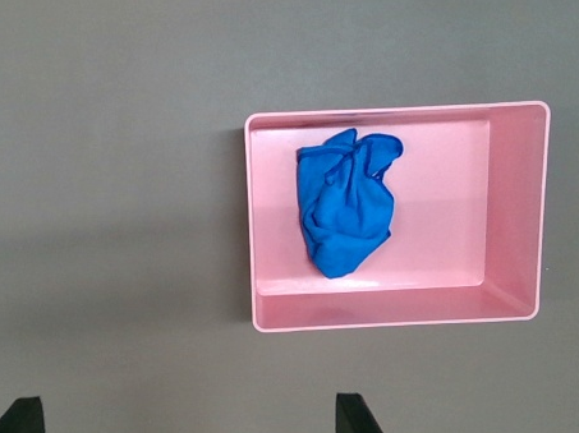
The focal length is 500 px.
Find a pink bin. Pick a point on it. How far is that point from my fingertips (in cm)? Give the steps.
Where the fingertips would meet: at (190, 404), depth ~ 16.4 cm
Pink bin: at (459, 261), depth ~ 64.3 cm
Ahead = object depth - fingertip depth = 64.3 - 16.4 = 47.9 cm
Right of the fingertips ~ 32.0 cm
Down from the fingertips ~ -1.1 cm
Total distance = sqrt(ahead**2 + right**2 + down**2) = sqrt(47.9**2 + 32.0**2 + (-1.1)**2) = 57.6 cm
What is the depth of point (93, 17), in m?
0.594
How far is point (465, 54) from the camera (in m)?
0.600
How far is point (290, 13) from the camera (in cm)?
59.3
